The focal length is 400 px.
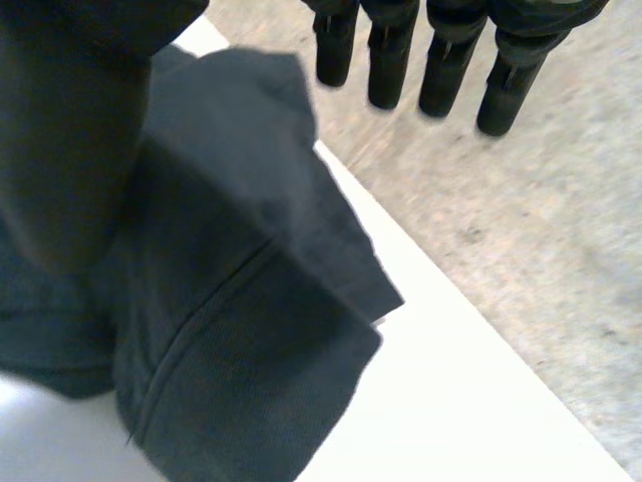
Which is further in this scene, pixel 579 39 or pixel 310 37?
pixel 310 37

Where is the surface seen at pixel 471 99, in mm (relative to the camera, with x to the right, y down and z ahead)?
(216, -193, 551)

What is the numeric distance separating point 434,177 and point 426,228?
0.08 metres

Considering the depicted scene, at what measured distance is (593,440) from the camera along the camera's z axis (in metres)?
0.52

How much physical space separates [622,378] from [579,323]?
80 millimetres

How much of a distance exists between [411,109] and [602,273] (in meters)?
0.34

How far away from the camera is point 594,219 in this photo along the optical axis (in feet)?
1.62

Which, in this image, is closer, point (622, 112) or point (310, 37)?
point (622, 112)

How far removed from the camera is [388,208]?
0.63 m

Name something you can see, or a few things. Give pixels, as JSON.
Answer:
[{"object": "garment", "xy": [240, 300]}]

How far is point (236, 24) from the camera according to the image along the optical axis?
2.418 ft

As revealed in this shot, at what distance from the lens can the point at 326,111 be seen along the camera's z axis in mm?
667

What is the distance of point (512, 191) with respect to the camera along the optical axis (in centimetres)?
53.7

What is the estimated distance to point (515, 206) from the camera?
537mm

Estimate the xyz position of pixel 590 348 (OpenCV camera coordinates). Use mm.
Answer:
(356, 145, 511)

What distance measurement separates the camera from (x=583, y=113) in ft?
1.61

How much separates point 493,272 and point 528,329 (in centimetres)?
9.0
